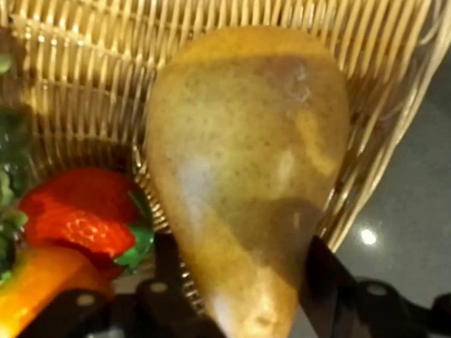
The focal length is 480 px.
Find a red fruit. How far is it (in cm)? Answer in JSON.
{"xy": [83, 210], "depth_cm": 16.3}
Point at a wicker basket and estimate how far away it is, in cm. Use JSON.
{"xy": [74, 51], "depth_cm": 17.6}
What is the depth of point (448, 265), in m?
0.271
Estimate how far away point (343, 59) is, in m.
0.167
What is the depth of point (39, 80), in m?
0.179
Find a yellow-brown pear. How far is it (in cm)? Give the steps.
Location: (252, 132)
Edge pixels: (198, 287), (276, 28)
Size in the image = sqrt((276 - 198)**2 + (287 - 28)**2) = 270 px
True size ~ 8.0 cm
Distance = focal length * true size / size in the image = 480 * 8.0 / 270 = 14.2 cm
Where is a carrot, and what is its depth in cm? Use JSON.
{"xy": [40, 286], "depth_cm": 13.8}
